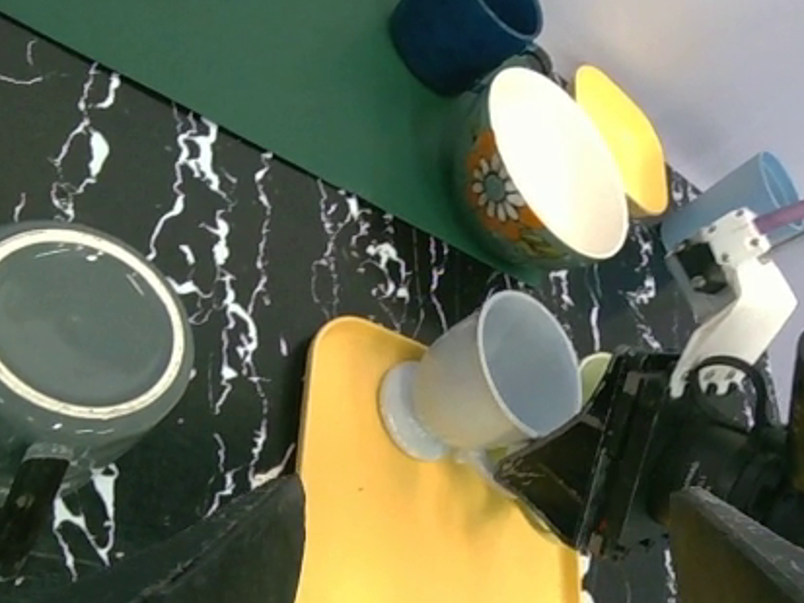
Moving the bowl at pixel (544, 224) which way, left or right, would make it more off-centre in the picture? right
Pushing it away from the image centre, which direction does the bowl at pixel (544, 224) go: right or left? right
